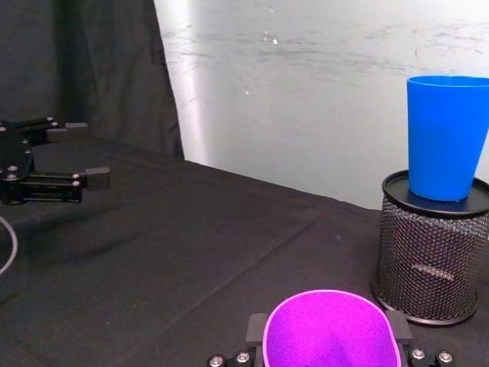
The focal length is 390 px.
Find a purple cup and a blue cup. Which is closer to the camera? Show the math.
Purple cup: at (331, 353), depth ≈ 16.7 cm
Blue cup: at (450, 107), depth ≈ 24.3 cm
Comparison: 16.7 < 24.3
Closer: purple cup
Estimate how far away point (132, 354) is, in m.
0.265
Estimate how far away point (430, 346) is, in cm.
27.6
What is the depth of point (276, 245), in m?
0.404
